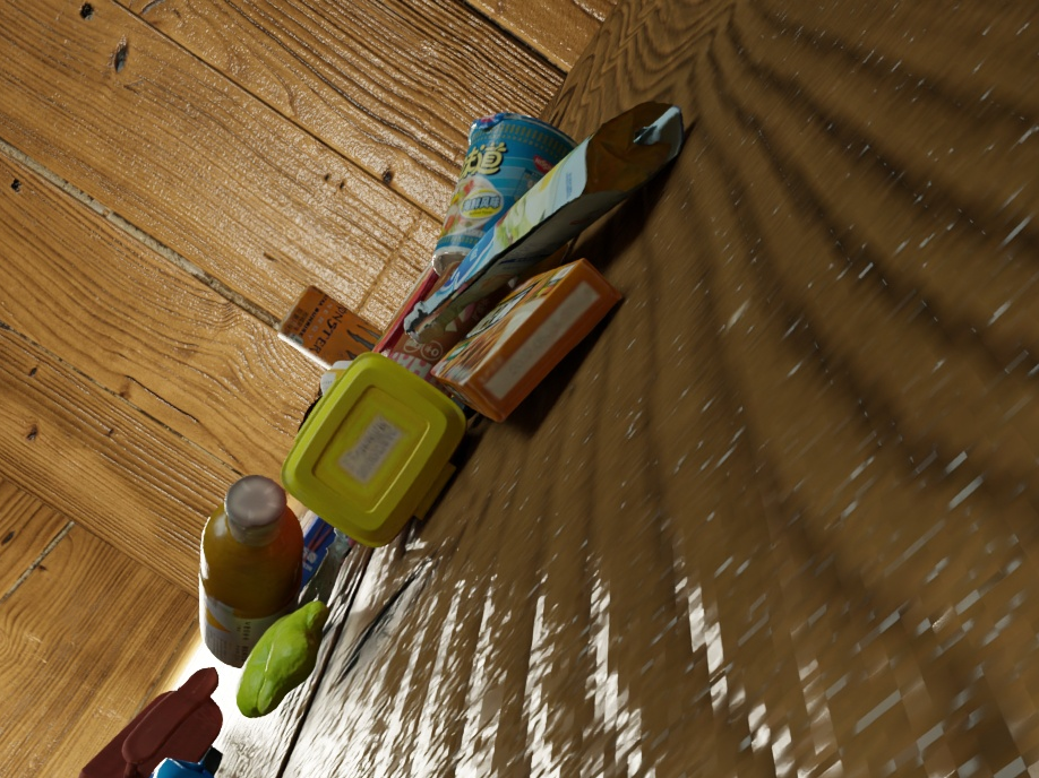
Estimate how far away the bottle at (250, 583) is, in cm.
68.9
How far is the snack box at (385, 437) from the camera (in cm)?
57.8
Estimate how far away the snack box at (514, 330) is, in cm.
50.5
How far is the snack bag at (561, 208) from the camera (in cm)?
58.1
